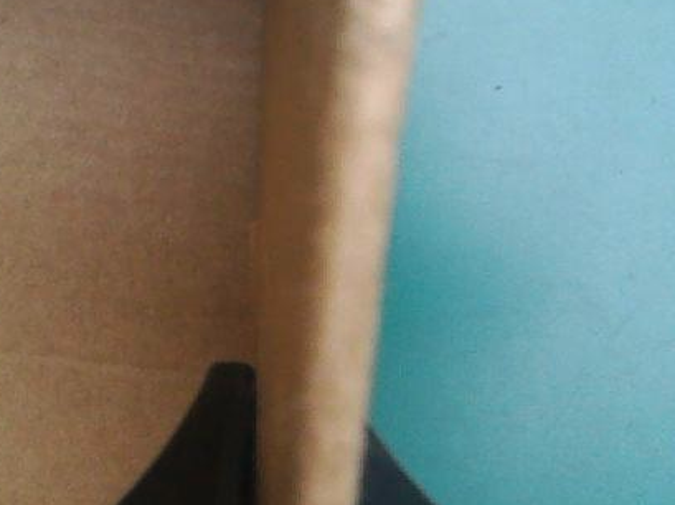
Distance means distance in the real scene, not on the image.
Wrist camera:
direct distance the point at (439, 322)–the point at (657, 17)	8.1 cm
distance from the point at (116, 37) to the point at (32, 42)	1.9 cm
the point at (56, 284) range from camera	18.5 cm
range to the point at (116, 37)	17.6 cm
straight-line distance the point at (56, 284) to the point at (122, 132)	3.9 cm
